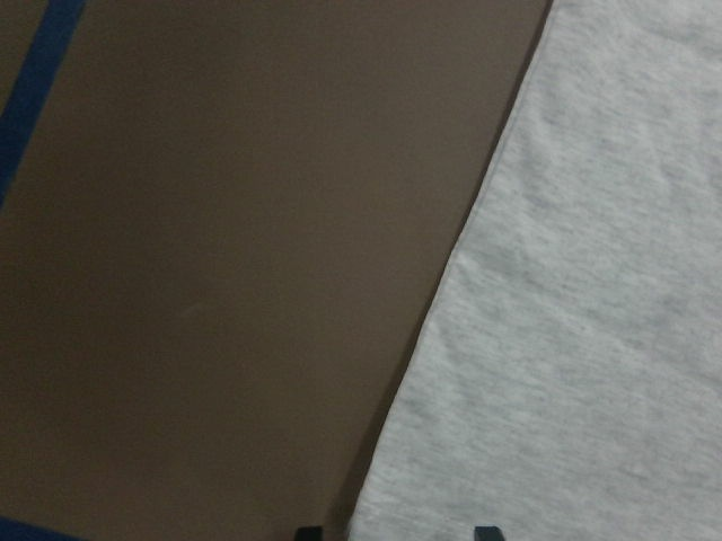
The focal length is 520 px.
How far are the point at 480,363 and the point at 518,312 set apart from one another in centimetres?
2.0

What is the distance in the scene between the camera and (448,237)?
0.166 metres

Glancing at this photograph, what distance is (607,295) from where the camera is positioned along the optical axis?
17.1 centimetres

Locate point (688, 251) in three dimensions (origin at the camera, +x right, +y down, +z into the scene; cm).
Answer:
(10.9, -0.7, 17.5)

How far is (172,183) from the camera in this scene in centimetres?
15.7

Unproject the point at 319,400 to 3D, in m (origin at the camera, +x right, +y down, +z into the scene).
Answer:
(-0.013, 0.038, 0.158)

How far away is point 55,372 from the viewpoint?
0.149 metres

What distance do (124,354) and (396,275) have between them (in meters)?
0.084

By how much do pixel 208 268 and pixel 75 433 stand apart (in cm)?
6.0

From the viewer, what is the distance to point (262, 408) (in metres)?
0.156

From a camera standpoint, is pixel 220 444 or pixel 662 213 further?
pixel 662 213

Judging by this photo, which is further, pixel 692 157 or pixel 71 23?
pixel 692 157

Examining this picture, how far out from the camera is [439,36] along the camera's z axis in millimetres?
170

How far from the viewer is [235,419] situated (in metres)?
0.155

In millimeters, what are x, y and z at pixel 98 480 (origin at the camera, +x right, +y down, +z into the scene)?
(-75, 59, 149)

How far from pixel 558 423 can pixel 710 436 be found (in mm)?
53

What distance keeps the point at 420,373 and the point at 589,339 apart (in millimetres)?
57

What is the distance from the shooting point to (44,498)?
0.482ft

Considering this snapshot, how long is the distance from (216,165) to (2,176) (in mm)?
61

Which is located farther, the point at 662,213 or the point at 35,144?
the point at 662,213

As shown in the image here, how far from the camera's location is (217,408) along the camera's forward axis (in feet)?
0.506
